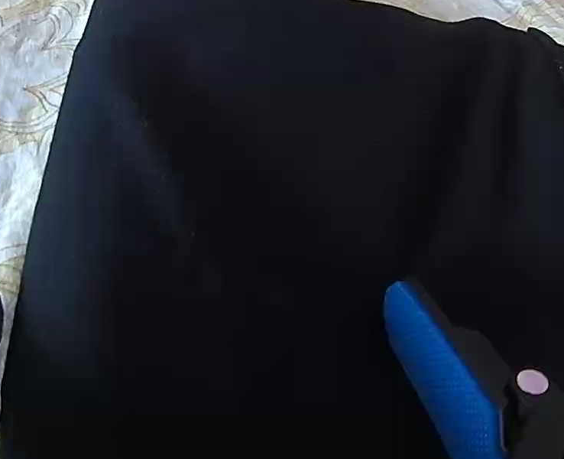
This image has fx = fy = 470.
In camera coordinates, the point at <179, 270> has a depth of 11 cm.
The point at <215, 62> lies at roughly 14 cm from the camera.
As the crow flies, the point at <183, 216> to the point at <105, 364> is 4 cm.
